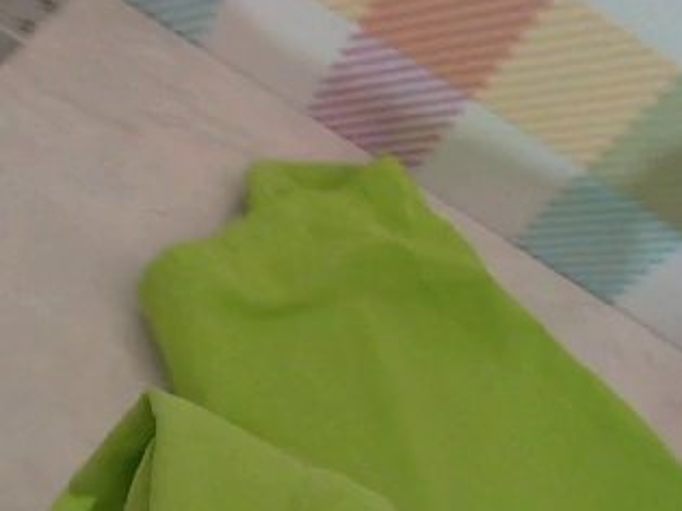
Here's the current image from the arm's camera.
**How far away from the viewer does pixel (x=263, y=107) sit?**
60.0 centimeters

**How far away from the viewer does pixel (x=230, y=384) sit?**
42.8 centimeters

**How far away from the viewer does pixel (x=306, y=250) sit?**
50.3 centimeters

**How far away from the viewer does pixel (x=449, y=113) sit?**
58.9 centimeters

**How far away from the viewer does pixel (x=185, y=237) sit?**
49.8 centimeters

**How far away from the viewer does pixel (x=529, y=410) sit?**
52.7 centimeters

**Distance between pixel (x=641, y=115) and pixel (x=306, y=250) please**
22.4 centimeters

